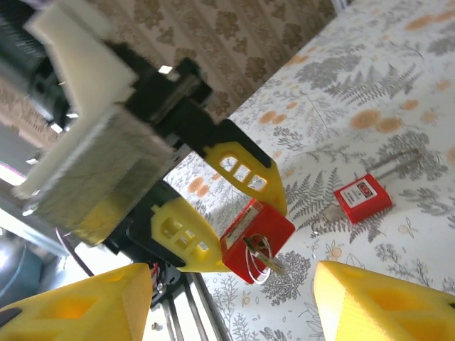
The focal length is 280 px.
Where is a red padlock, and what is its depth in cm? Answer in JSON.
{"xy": [259, 219], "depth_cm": 14.2}
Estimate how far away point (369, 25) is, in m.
0.578
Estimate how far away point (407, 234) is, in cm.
25.7
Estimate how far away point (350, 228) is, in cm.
29.7
